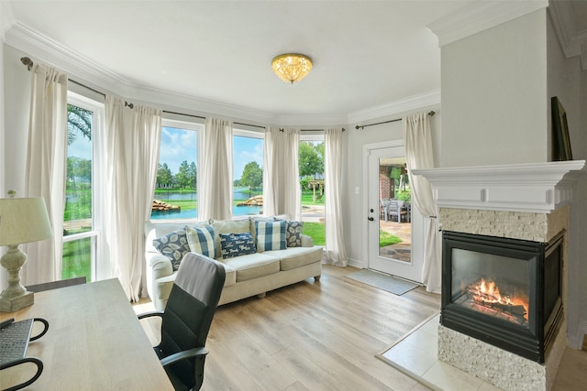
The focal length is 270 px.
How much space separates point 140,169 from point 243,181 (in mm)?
1575

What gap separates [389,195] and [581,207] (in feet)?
6.92

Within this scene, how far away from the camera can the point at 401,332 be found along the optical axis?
2.59 m

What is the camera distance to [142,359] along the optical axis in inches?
39.9

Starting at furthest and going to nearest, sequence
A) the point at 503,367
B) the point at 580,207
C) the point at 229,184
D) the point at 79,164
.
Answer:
the point at 229,184, the point at 79,164, the point at 580,207, the point at 503,367

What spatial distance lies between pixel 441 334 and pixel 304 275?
77.2 inches

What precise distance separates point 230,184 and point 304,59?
7.51 ft

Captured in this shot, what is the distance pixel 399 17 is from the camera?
2016mm

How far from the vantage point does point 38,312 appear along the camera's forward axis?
4.56 feet

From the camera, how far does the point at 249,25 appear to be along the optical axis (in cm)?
210

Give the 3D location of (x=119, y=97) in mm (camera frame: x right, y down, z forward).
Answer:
(-2087, -1178, 3250)

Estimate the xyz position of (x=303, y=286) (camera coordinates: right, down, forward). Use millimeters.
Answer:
(136, 1281, 3820)

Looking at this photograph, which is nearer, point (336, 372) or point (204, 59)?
point (336, 372)

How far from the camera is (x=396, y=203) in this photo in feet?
13.6

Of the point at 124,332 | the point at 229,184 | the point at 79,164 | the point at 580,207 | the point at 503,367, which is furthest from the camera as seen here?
the point at 229,184

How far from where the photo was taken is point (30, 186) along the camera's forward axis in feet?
7.29

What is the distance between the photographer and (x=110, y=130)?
3080 mm

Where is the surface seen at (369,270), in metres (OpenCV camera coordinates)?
(1.24, 1.24, 4.45)

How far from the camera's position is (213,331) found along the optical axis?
264cm

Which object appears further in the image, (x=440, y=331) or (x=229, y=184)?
(x=229, y=184)

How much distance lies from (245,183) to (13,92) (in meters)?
2.86

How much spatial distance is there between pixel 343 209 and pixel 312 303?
200 centimetres
